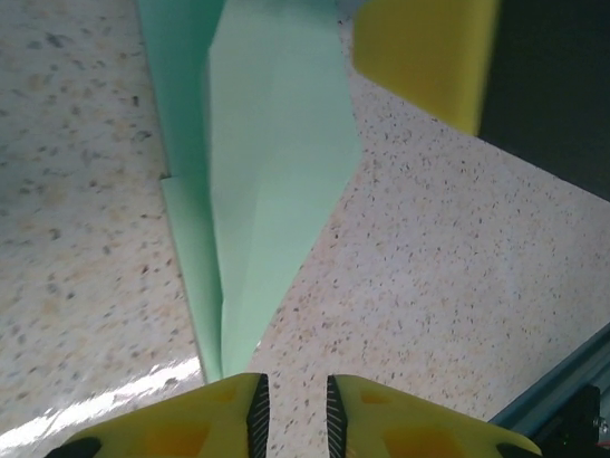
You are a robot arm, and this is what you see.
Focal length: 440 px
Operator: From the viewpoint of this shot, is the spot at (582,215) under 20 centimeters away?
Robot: No
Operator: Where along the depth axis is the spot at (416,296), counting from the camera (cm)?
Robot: 25.8 centimeters
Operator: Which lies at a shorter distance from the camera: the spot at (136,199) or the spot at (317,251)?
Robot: The spot at (136,199)
